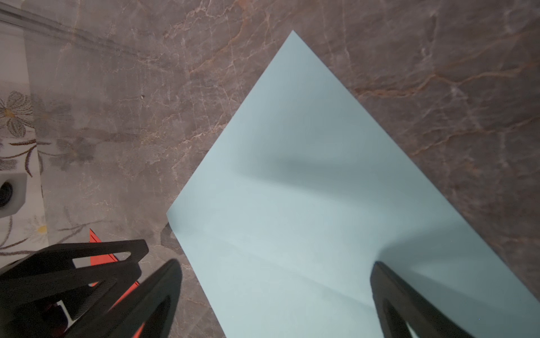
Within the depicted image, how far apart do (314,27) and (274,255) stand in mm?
129

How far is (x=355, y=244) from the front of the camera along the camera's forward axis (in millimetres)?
100

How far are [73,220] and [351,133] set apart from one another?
20.01 inches

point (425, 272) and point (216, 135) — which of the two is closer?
point (425, 272)

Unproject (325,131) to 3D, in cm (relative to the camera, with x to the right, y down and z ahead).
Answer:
(2.8, -1.7, 10.3)

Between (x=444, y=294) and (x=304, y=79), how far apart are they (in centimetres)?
11.6

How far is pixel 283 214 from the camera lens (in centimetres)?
12.1

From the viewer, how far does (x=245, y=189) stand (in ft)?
0.442

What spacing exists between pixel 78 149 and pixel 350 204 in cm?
42.1

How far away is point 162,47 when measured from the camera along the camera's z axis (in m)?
0.169

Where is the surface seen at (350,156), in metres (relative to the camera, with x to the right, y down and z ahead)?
(0.040, -0.004, 0.097)

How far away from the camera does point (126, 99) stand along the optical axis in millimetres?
211

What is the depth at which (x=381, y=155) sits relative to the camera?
3.56 inches

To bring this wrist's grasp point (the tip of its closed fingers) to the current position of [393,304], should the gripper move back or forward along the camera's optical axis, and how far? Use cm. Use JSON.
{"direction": "back", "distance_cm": 1.8}

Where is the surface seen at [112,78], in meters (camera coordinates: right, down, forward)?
(-0.192, -0.095, 0.225)

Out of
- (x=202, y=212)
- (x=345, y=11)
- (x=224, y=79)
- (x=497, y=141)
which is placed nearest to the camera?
(x=497, y=141)

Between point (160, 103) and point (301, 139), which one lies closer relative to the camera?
point (301, 139)

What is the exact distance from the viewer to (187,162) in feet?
0.546

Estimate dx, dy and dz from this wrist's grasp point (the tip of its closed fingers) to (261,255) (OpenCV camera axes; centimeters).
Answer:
(-0.9, 0.9, 3.8)

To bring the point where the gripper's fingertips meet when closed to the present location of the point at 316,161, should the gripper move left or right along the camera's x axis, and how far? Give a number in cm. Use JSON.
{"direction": "right", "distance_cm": 2.4}

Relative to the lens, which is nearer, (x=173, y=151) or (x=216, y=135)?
(x=216, y=135)

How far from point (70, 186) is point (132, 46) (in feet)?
1.053

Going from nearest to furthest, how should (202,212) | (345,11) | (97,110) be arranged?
1. (345,11)
2. (202,212)
3. (97,110)

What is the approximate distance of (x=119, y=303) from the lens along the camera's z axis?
2.66 inches

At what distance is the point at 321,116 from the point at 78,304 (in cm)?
22.4

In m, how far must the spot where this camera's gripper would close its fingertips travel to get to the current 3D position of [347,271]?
0.041

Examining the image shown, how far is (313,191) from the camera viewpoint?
0.109 metres
